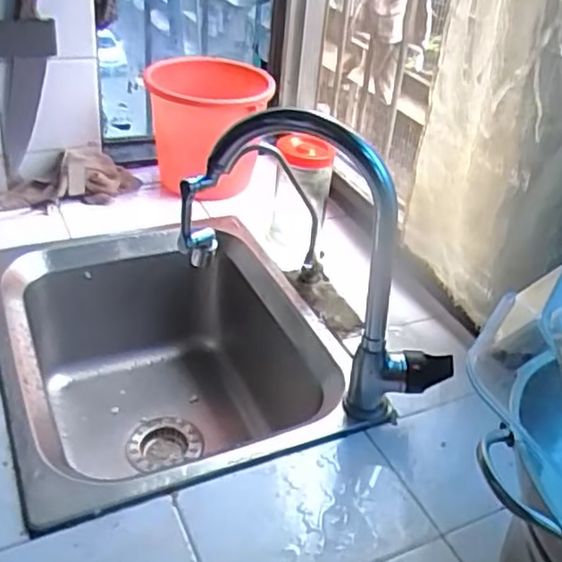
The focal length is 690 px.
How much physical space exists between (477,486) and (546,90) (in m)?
0.417

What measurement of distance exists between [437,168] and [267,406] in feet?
1.465

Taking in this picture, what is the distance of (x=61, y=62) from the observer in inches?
41.19

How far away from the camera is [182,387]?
110.6 centimetres

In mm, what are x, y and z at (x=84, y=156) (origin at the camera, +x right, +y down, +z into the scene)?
(-317, -202, 1134)

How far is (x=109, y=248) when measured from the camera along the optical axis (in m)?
1.049

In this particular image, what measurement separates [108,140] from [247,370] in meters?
0.486

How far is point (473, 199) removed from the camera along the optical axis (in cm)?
84.4

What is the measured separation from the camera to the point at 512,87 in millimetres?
732

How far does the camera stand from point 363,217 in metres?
1.140

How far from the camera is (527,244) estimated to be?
0.777m

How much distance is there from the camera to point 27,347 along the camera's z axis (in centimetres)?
88.1

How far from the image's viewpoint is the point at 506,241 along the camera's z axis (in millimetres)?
801

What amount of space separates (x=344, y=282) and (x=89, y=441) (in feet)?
1.522

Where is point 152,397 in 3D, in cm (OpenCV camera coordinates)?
(-19.5, 17.6, 108.4)

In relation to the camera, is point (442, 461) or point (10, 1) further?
point (10, 1)

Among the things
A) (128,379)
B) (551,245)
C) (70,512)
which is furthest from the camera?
(128,379)

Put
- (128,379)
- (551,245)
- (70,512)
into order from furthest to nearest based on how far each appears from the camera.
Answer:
(128,379) → (551,245) → (70,512)

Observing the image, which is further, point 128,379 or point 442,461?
point 128,379

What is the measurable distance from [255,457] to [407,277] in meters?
0.349

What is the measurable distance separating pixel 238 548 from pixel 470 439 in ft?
0.919

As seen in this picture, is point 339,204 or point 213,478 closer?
point 213,478

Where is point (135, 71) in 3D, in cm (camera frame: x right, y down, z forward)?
(-25.9, -37.3, 123.3)
